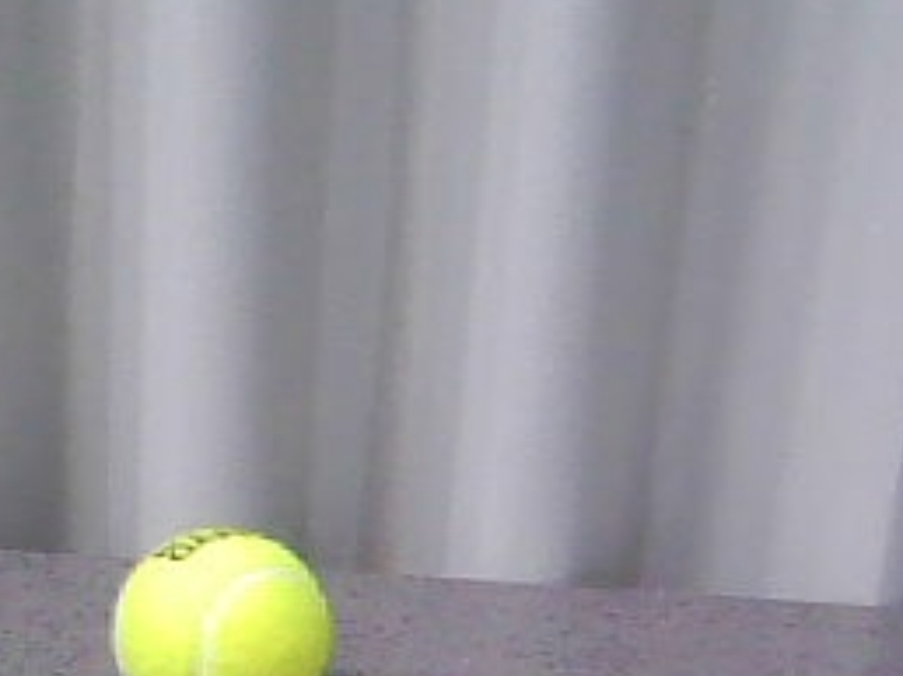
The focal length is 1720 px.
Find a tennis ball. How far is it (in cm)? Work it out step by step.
Position in the image: (222, 635)
Edges: (113, 635), (330, 635)
Span in the image = 330 − 113 = 217 px
Real span ≈ 6.7 cm
Depth = focal length × real span ÷ span in the image = 1720 × 6.7 ÷ 217 = 53.1 cm
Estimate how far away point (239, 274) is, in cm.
66.1
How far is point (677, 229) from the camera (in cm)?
67.6
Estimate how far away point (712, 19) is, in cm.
65.0
